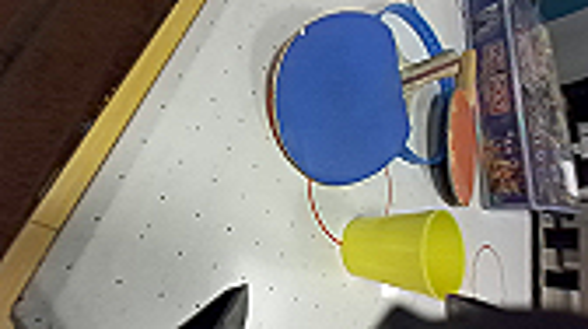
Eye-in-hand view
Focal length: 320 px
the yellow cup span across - 5.4 cm
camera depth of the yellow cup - 24.5 cm
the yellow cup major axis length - 10.7 cm
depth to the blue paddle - 29.0 cm
